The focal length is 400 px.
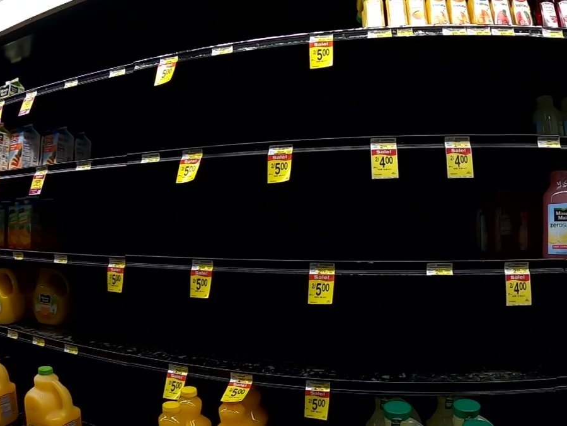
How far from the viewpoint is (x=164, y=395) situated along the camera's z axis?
140 centimetres

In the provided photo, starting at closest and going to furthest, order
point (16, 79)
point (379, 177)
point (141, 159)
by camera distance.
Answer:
1. point (379, 177)
2. point (141, 159)
3. point (16, 79)

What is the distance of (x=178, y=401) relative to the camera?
1.42 meters

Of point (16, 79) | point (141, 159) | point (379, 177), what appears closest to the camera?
point (379, 177)

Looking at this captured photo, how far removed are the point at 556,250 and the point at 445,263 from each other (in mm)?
441

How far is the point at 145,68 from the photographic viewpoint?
156 cm

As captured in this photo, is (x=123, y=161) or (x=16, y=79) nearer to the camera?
(x=123, y=161)

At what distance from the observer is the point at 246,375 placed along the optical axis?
1.38 meters

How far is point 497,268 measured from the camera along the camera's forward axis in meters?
1.30

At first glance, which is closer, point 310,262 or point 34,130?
point 310,262

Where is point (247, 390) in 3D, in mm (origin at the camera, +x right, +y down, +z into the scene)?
(-123, 596, 1344)

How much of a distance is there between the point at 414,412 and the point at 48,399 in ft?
4.53

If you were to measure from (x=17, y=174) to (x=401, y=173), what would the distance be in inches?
71.5

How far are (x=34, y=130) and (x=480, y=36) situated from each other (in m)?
2.19

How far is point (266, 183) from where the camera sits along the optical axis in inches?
71.3

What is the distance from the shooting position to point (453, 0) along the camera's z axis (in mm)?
1577

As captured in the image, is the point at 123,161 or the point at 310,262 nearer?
the point at 310,262

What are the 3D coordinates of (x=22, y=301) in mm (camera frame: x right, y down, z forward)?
(-1349, 456, 2036)

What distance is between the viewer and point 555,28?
1441 mm

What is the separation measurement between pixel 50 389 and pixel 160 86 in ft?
4.44

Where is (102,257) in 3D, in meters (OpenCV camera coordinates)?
(-0.76, 0.19, 1.65)

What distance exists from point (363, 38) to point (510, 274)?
910 millimetres

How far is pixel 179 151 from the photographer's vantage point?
1511 millimetres
